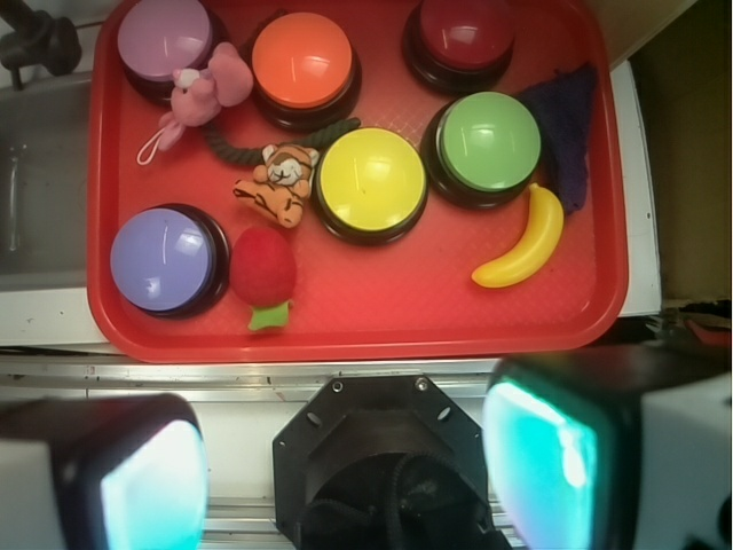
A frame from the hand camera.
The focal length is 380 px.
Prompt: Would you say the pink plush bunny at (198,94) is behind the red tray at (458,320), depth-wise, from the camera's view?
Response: No

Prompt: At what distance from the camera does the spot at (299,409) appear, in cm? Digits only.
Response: 29

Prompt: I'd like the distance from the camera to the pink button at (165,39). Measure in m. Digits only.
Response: 0.26

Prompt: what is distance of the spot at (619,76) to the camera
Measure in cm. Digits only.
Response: 31

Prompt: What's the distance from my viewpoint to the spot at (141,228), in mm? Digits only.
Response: 257

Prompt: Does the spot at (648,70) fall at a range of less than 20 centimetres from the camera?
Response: No

